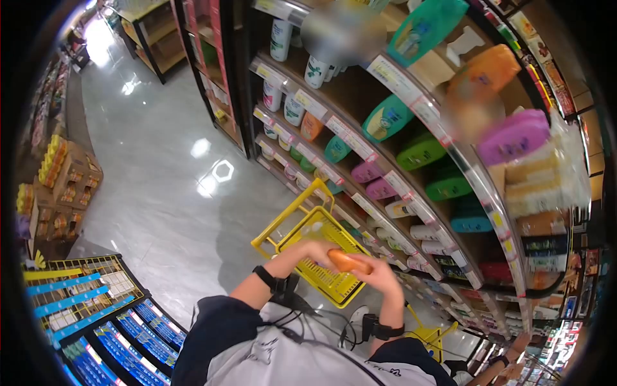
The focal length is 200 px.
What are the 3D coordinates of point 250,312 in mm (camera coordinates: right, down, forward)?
(-125, 210, 318)

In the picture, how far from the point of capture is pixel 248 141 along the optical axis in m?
1.146

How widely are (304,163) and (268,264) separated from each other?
0.620 m

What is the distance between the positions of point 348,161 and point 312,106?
256 millimetres

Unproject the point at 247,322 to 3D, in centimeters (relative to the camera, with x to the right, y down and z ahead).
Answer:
(-12.9, 22.6, 30.4)

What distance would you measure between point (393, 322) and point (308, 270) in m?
0.585

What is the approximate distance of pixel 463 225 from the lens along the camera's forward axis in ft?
1.523

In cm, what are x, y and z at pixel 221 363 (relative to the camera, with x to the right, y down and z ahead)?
(-10.2, 17.2, 13.9)

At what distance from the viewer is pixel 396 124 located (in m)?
0.377

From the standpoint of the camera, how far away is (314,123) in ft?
1.920

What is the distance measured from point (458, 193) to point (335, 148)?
1.283ft

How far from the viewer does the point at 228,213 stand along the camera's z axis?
4.062 feet

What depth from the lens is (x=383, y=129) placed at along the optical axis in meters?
0.408

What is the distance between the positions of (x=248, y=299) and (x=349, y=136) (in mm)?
439

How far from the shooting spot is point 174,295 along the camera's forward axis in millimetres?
1035

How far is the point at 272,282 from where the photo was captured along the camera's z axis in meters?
0.374

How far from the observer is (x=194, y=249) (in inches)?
43.41

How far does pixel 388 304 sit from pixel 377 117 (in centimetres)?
40.8
